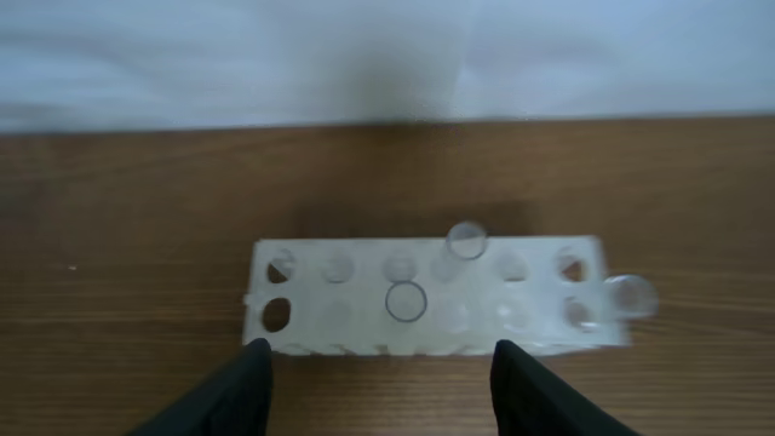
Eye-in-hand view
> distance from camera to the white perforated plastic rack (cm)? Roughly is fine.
20 cm.
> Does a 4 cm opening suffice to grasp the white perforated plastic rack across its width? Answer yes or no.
No.
